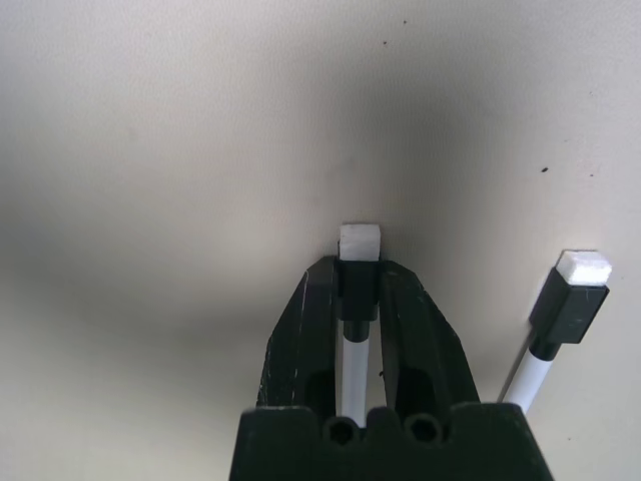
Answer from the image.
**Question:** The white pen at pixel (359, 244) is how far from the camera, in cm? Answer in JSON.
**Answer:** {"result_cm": 11.3}

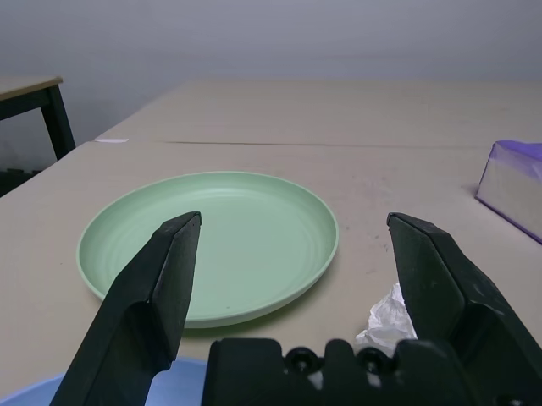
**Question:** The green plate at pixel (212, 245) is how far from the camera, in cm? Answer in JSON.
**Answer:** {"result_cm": 26.5}

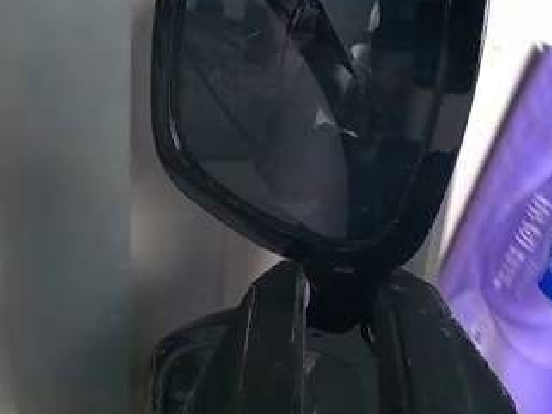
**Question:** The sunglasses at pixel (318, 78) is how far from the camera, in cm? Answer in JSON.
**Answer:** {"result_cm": 11.2}

